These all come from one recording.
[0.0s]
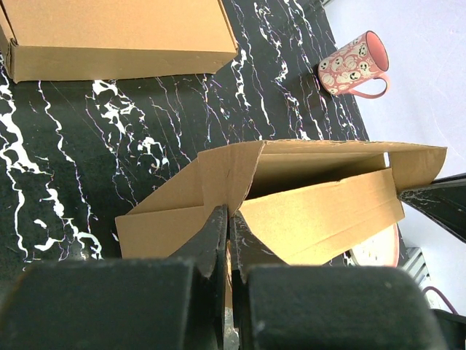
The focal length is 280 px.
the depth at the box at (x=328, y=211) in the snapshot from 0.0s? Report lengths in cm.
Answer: Estimated at 22 centimeters.
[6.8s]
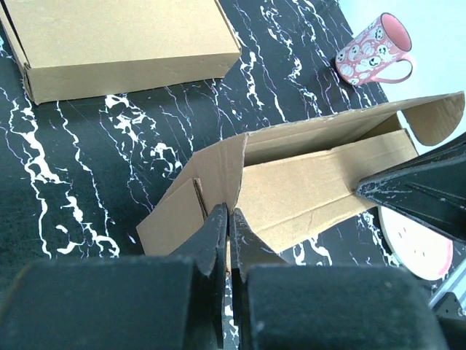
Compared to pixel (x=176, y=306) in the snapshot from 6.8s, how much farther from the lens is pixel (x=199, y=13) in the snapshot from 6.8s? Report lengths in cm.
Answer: Looks like 35 centimeters.
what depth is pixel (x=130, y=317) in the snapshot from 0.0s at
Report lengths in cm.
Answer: About 3 centimeters from the camera.
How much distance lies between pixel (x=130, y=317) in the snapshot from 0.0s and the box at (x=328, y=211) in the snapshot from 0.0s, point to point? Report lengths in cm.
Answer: Somewhere around 21 centimeters.
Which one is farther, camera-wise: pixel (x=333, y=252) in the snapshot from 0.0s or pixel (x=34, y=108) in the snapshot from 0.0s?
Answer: I'd go with pixel (x=34, y=108) in the snapshot from 0.0s.
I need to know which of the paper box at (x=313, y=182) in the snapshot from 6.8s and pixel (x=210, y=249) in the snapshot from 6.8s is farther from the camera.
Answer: That's the paper box at (x=313, y=182) in the snapshot from 6.8s.
